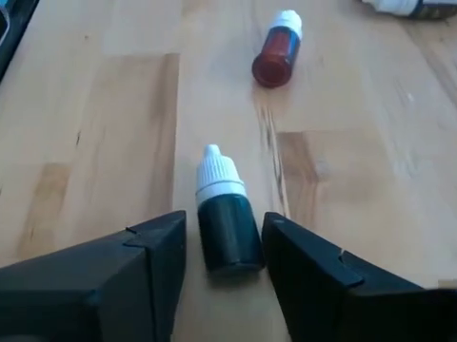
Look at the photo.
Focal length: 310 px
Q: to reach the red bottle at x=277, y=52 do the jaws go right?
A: yes
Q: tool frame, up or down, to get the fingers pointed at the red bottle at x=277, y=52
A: up
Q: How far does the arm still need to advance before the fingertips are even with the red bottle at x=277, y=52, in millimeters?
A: 42 mm
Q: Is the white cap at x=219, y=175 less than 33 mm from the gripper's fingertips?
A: yes
